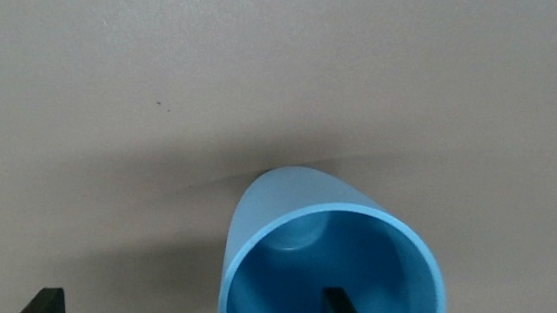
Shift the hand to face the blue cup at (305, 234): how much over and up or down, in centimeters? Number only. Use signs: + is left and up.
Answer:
[-5.6, 0.1]
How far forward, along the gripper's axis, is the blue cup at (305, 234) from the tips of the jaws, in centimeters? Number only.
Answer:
7.4
